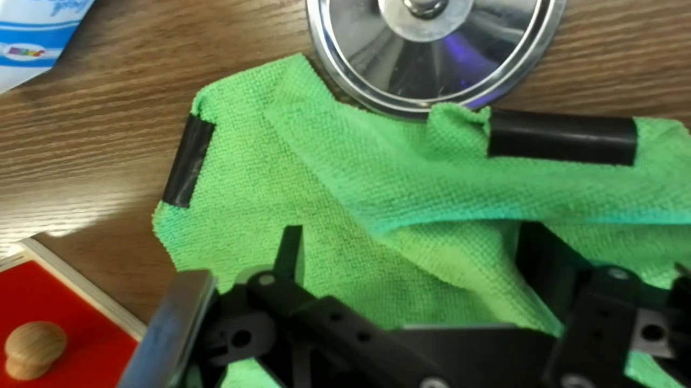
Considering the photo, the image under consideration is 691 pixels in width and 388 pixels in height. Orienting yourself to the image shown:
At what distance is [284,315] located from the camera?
0.095 meters

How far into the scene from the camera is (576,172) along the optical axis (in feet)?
0.491

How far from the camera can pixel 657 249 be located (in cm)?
14.7

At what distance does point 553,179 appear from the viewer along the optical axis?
14.6 cm

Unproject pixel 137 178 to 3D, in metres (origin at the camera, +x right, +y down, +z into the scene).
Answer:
(-0.118, -0.010, 0.225)

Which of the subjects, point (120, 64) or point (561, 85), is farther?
point (120, 64)

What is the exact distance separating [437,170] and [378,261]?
0.054m

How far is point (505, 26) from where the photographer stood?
0.159m

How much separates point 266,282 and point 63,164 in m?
0.196

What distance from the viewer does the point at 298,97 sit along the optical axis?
174 millimetres

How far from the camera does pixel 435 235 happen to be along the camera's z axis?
0.158 meters

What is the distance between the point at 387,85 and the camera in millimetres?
176

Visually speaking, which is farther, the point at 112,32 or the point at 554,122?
the point at 112,32

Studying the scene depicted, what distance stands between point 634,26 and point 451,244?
0.353 ft

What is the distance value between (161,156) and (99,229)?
0.070 m

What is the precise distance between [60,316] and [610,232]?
27.4 cm

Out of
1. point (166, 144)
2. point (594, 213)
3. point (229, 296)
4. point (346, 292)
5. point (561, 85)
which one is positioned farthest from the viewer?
point (166, 144)

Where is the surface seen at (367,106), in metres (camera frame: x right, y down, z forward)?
(0.010, -0.041, 0.180)

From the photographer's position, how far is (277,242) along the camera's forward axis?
0.196 metres

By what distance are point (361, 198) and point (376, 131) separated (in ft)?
0.106

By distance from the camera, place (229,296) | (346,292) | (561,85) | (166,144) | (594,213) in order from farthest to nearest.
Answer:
(166,144), (346,292), (561,85), (594,213), (229,296)

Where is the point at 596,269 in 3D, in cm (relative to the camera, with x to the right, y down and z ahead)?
(7.7, 2.3, 12.2)
